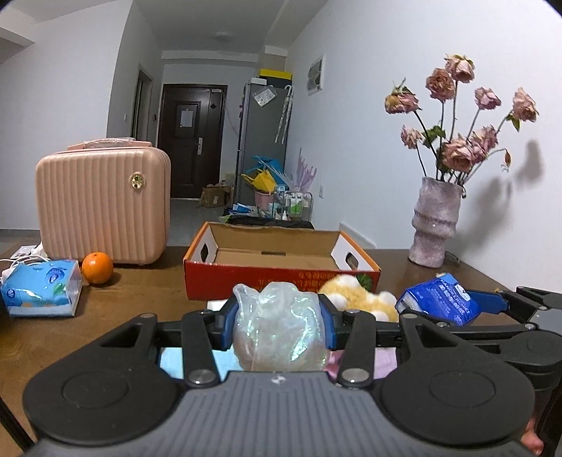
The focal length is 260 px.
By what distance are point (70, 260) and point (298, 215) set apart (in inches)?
71.37

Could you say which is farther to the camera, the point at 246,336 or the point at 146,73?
the point at 146,73

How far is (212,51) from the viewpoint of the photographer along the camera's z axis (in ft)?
11.648

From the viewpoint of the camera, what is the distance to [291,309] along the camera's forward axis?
0.411 feet

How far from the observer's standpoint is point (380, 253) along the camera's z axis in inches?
28.40

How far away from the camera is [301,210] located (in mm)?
2070

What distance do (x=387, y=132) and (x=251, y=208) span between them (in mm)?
2026

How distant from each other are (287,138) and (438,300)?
3.043 metres

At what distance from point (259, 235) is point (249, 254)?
51mm

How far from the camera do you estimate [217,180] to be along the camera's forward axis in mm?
4676

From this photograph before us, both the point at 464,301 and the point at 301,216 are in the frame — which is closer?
the point at 464,301

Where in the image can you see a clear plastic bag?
[279,334]

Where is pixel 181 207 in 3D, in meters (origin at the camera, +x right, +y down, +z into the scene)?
(-1.577, -0.450, 3.986)

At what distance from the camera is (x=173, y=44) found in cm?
314.1

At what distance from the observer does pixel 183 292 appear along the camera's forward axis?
0.426 meters

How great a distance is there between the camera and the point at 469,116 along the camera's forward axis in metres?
0.656

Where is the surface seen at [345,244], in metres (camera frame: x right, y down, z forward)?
(0.151, 0.020, 0.590)

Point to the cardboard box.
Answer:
(281, 267)

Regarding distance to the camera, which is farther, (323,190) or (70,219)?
(323,190)
